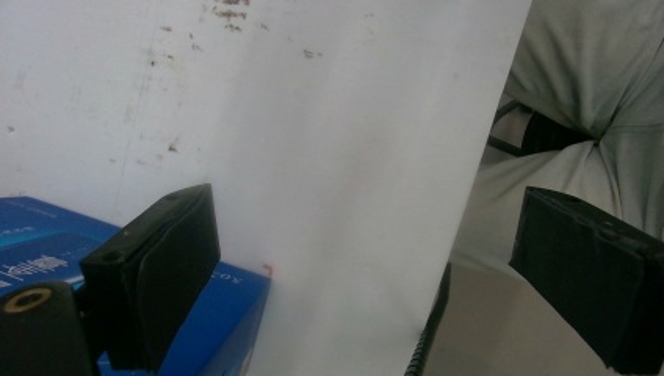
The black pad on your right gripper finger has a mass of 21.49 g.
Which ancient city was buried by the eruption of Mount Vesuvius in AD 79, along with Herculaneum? Pompeii
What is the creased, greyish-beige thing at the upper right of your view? Fabric, likely someone's clothing
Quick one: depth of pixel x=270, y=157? Approx. 29.4cm
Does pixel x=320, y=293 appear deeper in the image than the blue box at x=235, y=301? Yes
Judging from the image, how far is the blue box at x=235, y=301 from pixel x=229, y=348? Approx. 3.8cm
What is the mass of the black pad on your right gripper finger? The pad on my right gripper finger has a mass of 21.49 g.
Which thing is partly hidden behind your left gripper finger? A blue box
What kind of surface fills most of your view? A white surface with brown marks
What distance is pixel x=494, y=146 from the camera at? Approx. 80.7cm
